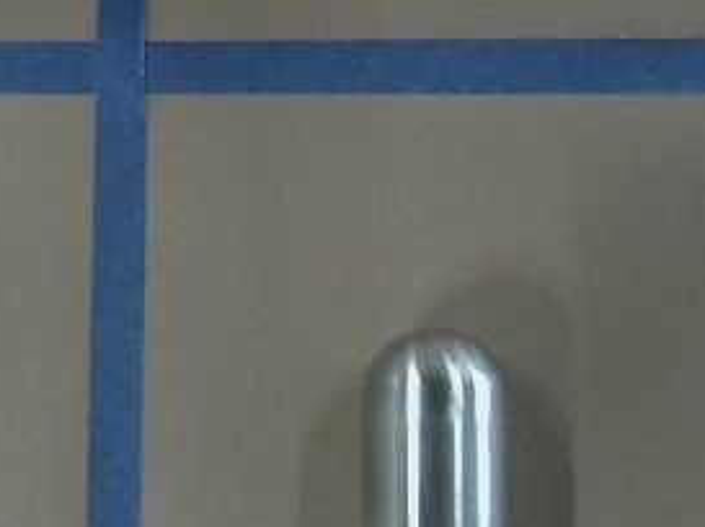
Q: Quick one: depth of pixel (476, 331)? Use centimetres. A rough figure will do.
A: Roughly 21 centimetres.
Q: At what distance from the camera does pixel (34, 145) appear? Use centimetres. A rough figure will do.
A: Roughly 22 centimetres.
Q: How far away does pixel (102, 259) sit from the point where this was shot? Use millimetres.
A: Roughly 219 millimetres.
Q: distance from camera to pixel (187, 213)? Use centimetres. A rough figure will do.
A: Roughly 22 centimetres.
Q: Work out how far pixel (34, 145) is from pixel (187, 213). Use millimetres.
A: Roughly 31 millimetres.
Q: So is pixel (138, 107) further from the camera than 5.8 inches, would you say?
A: Yep.
